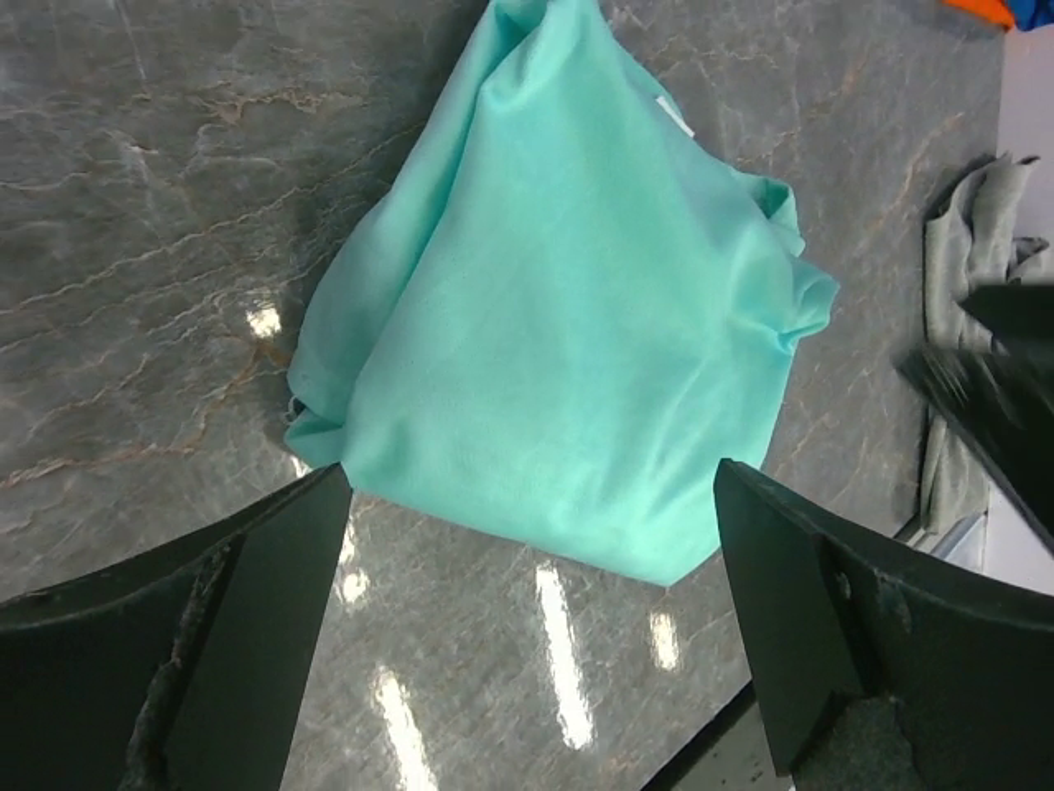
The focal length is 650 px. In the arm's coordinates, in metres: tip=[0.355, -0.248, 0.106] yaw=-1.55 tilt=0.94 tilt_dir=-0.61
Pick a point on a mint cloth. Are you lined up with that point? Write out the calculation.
Mint cloth: at (568, 308)
Where the gripper would land if lowered straight down: (410, 435)
Error right in the image ≈ 0.059 m
Error up in the image ≈ 0.036 m
Image right, in the arm's axes = (cos(yaw), sin(yaw)) = (cos(-1.55), sin(-1.55)) = (0.021, -1.000)
Image up, in the arm's axes = (-sin(yaw), cos(yaw)) = (1.000, 0.021)
Move = error right × image right + error up × image up = 0.059 × (0.021, -1.000) + 0.036 × (1.000, 0.021) = (0.037, -0.058) m
Target = tip + move = (0.355, -0.248) + (0.037, -0.058) = (0.392, -0.306) m
Distance to move = √(0.037² + (-0.058)²) = 0.069 m
Lined up (within 0.02 m)? 0.069 ≥ 0.02, so no
